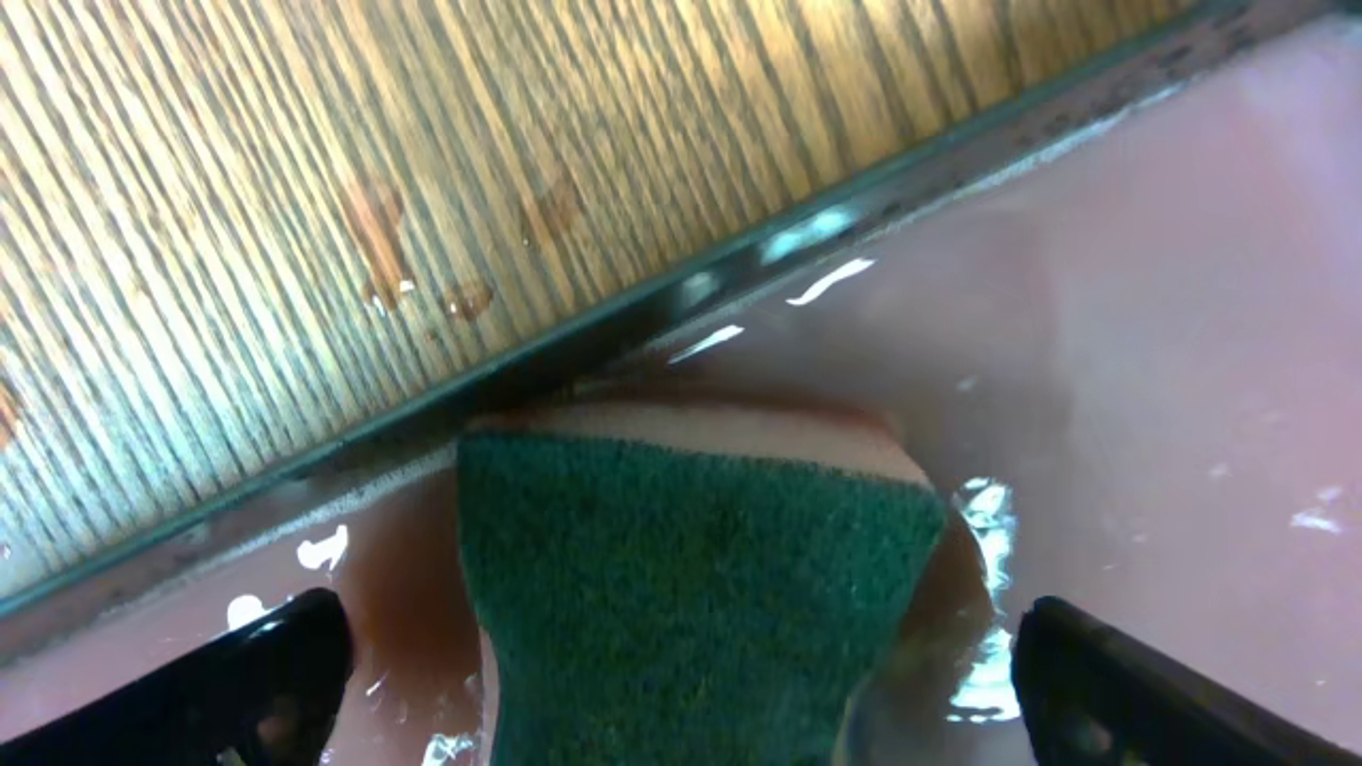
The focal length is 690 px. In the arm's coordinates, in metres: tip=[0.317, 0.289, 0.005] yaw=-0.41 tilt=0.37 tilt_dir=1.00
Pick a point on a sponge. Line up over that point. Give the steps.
Sponge: at (692, 577)
Spot straight below the gripper: (677, 630)
Gap right in the picture ≈ 0.001 m
Gap up in the picture ≈ 0.013 m
Picture right, in the arm's axes = (cos(yaw), sin(yaw)) = (cos(-0.41), sin(-0.41)) = (0.917, -0.399)
Picture up, in the arm's axes = (-sin(yaw), cos(yaw)) = (0.399, 0.917)
Move = gap right * picture right + gap up * picture up = 0.001 * (0.917, -0.399) + 0.013 * (0.399, 0.917) = (0.006, 0.012) m
Target = tip + move = (0.317, 0.289) + (0.006, 0.012) = (0.323, 0.301) m
Distance to move = sqrt(0.006^2 + 0.012^2) = 0.013 m
Lined up before the move (within 0.02 m)? 0.013 < 0.02, so yes
